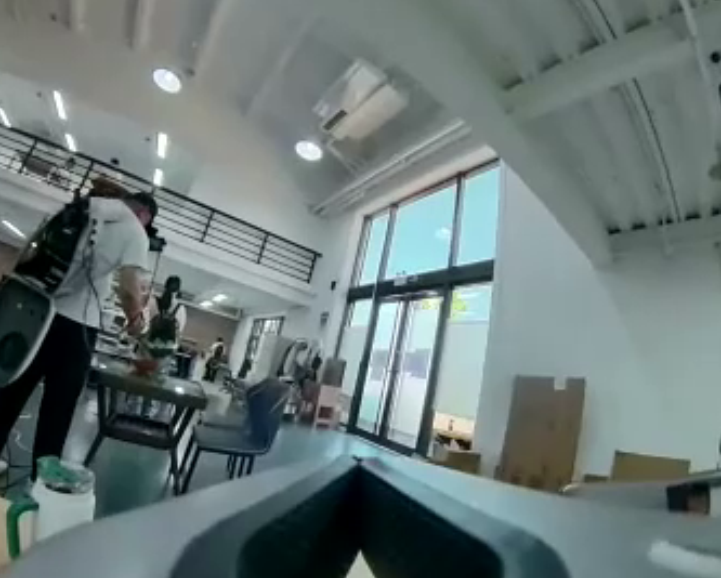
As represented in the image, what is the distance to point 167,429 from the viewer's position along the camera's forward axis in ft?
5.70

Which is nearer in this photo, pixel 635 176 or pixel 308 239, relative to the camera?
pixel 635 176

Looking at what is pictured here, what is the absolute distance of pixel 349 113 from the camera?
181.52 inches

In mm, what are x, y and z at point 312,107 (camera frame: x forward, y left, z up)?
(5777, 897, 3499)

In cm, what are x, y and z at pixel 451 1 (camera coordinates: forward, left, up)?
(116.9, -41.3, 129.4)

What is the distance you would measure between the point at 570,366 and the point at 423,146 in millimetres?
3758

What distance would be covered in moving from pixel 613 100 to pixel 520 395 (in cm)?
242.7

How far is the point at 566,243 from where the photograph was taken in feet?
9.94

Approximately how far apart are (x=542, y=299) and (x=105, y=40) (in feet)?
29.28

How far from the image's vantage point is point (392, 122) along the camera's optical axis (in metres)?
5.22

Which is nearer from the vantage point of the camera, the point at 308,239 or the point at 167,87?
the point at 167,87

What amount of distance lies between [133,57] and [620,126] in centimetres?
810.4

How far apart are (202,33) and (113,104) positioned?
92.15 inches

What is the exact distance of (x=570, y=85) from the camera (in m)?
1.27

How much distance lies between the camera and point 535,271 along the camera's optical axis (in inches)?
126.75

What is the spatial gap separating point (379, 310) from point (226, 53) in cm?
541.4

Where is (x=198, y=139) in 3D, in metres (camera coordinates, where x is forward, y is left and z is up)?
(5.967, 3.315, 3.092)

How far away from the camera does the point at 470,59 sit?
140.6cm

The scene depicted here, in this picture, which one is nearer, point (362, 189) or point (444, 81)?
point (444, 81)

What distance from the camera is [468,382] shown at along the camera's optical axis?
378.6 centimetres

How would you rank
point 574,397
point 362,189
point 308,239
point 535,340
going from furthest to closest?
1. point 308,239
2. point 362,189
3. point 535,340
4. point 574,397

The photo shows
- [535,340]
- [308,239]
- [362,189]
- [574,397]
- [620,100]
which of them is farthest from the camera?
[308,239]

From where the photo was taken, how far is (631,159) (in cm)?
172.3
